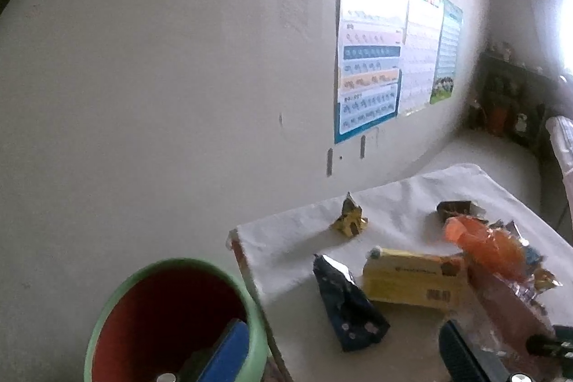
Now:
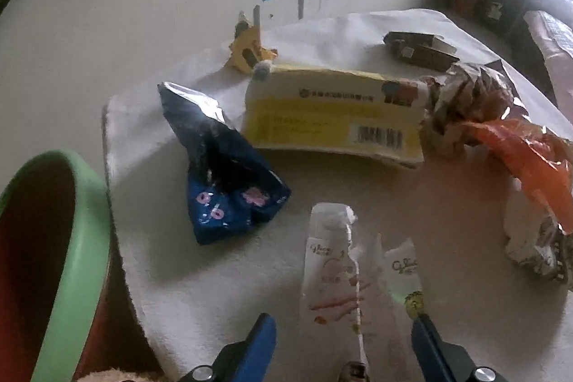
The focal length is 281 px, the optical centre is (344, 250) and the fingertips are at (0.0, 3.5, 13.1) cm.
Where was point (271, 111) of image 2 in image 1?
[378, 278]
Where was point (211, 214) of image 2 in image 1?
[349, 336]
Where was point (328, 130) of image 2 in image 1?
[410, 291]
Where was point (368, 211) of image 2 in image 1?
[431, 338]
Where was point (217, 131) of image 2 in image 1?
[350, 288]
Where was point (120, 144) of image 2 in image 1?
[261, 273]
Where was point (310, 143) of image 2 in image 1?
[401, 299]
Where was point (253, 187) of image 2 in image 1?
[369, 322]
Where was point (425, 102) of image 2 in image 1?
[463, 272]
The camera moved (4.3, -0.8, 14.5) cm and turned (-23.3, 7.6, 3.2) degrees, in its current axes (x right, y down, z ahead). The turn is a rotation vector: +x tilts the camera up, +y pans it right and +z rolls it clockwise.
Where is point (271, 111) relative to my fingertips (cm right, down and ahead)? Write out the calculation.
In image 1: (378, 278)
Lens distortion: too large to triangulate
Depth by eye ≈ 16.5 cm
Right of the camera ≈ -4.8 cm
Down from the camera ≈ -9.2 cm
From the fingertips = (right, down, depth) - fingertips = (-4.8, -9.2, 16.5) - (0.0, 3.5, 13.1) = (-4.8, -12.7, 3.4) cm
Would closing now pinch that exact spot? no
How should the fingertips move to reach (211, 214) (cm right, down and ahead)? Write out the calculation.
In image 1: (349, 336)
Lens distortion: too large to triangulate
Depth by eye ≈ 14.5 cm
Right of the camera ≈ -7.5 cm
Down from the camera ≈ -2.0 cm
From the fingertips = (right, down, depth) - fingertips = (-7.5, -2.0, 14.5) - (0.0, 3.5, 13.1) = (-7.5, -5.5, 1.4) cm
Would closing now pinch that exact spot? no
